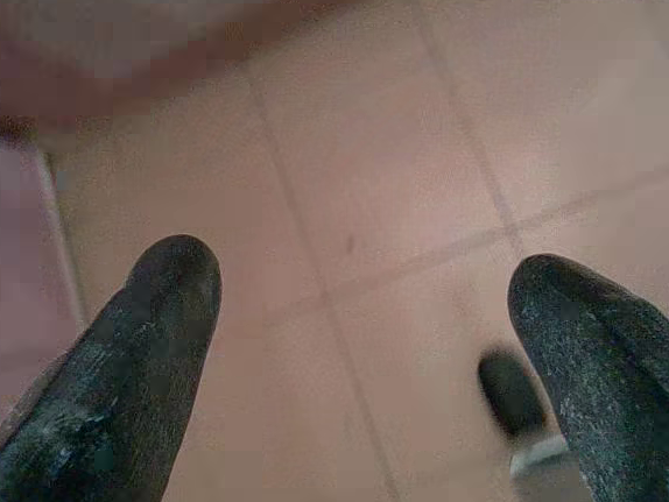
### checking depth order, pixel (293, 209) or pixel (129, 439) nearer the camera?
pixel (129, 439)

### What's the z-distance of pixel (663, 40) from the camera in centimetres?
65.1

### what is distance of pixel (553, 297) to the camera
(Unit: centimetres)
8.5

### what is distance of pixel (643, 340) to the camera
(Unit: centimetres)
6.5

